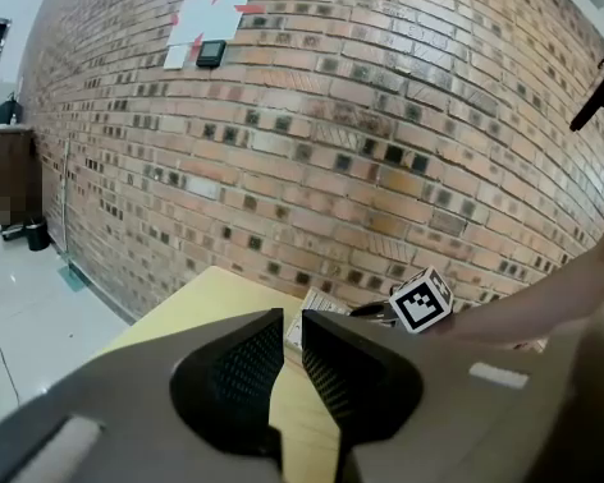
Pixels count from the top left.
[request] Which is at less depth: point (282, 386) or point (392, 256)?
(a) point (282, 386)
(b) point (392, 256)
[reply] (a)
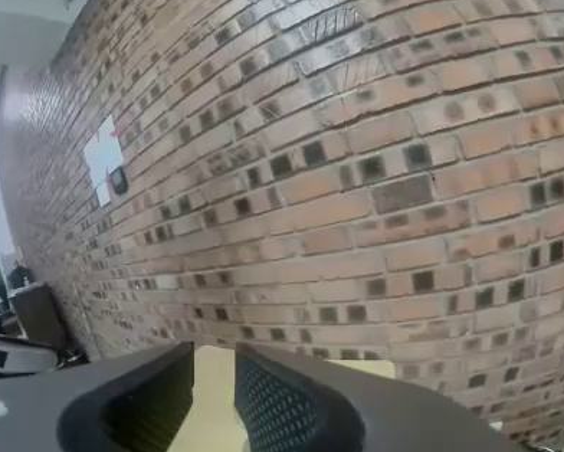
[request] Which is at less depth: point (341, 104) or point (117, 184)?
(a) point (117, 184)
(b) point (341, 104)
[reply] (b)
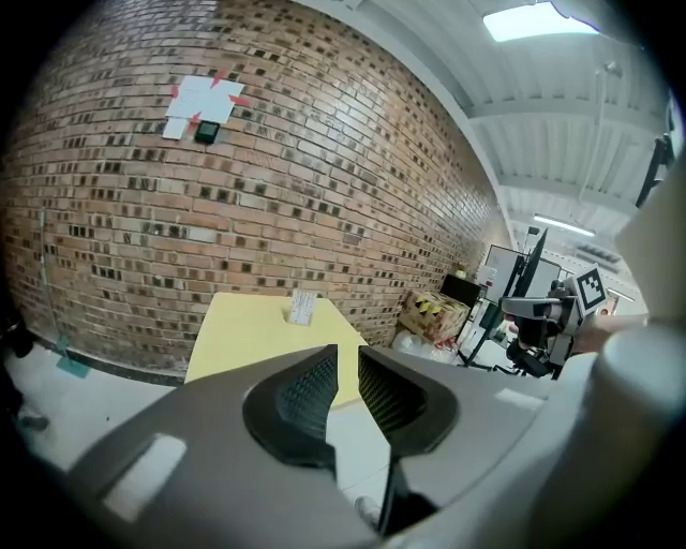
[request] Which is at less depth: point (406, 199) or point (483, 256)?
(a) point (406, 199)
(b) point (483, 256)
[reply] (a)
